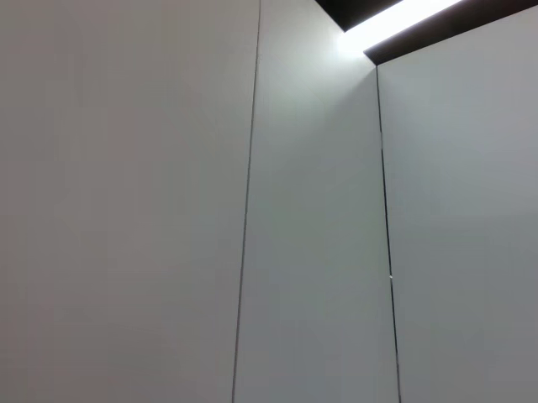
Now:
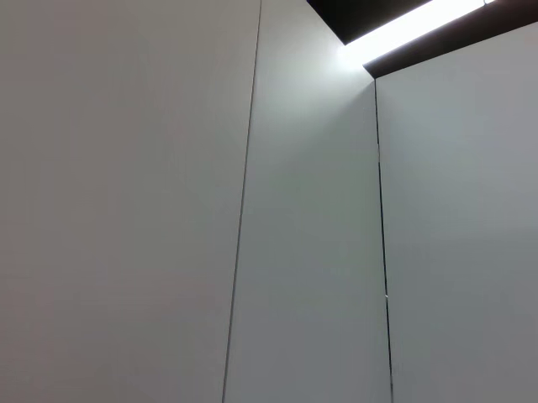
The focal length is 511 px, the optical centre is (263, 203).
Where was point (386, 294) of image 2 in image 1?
[390, 275]
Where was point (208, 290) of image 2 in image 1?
[217, 278]
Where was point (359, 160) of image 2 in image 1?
[361, 148]
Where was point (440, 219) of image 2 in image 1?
[443, 203]
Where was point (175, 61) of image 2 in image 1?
[178, 60]
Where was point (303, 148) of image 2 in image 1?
[305, 138]
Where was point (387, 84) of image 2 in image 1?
[390, 71]
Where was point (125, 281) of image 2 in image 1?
[139, 273]
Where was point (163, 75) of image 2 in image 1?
[167, 74]
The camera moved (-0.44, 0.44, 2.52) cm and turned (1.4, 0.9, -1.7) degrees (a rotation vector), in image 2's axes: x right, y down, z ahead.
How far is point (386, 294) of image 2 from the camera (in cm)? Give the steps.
Match in image 1: (390, 275)
Lens distortion: small
With the camera's turn undone = (390, 275) rotated by (-1.4, -0.9, 1.7) degrees = (380, 291)
Parallax in x = 380 - 386 = -6 px, too small to triangulate
Estimated depth ~ 101.1 cm
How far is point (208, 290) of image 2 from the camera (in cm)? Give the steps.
Match in image 1: (217, 278)
Lens distortion: small
With the camera's turn undone = (217, 278) rotated by (-1.4, -0.9, 1.7) degrees = (206, 289)
Parallax in x = 206 - 208 = -2 px, too small to triangulate
Estimated depth ~ 57.7 cm
